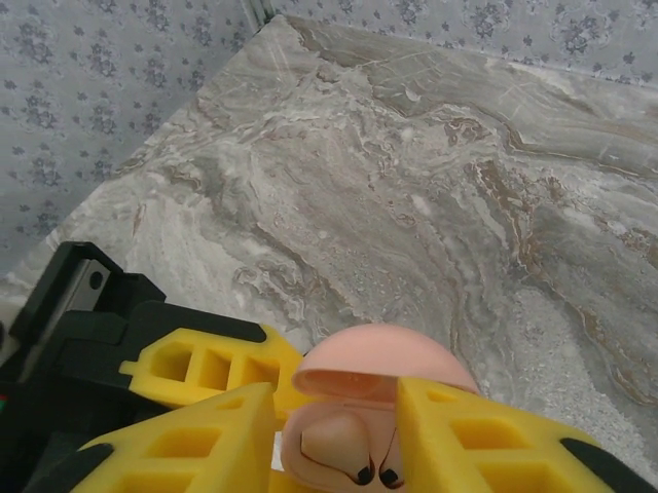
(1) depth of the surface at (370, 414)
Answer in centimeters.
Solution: 10.2 centimeters
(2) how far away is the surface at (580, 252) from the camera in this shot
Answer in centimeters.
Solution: 37.8 centimeters
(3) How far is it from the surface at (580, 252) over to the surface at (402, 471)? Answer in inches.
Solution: 14.3 inches
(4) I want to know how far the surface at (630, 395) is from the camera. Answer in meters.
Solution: 0.312 meters
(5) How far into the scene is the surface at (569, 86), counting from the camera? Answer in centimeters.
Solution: 48.3 centimeters
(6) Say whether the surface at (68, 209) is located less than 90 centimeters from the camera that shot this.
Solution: yes
